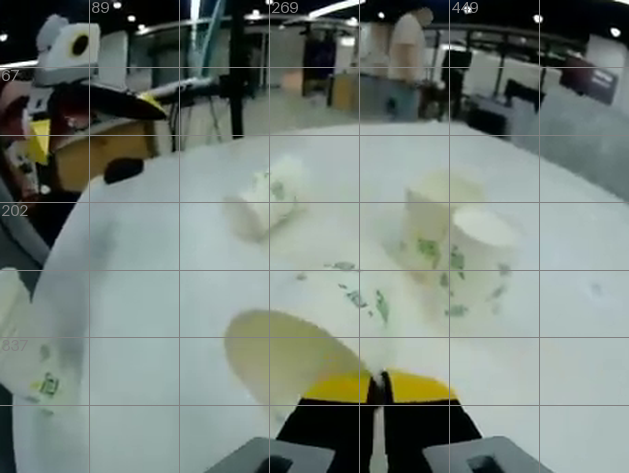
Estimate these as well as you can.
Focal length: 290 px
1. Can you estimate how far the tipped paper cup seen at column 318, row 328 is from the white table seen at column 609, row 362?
approx 25.7 cm
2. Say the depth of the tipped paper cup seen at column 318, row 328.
10.0 cm or so.
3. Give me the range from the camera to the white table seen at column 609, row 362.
Estimated at 13.1 cm.
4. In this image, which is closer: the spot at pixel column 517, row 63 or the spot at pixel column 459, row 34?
I'd say the spot at pixel column 517, row 63.
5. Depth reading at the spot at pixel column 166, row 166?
Close to 52.1 cm.
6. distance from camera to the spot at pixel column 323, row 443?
6.5 cm.
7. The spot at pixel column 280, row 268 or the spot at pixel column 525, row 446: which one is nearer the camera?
Closer: the spot at pixel column 525, row 446
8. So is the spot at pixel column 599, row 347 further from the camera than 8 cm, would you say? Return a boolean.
True
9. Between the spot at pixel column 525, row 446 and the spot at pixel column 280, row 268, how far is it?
About 24.2 cm, straight-line.
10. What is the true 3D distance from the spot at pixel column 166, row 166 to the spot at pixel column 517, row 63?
roughly 608.4 cm
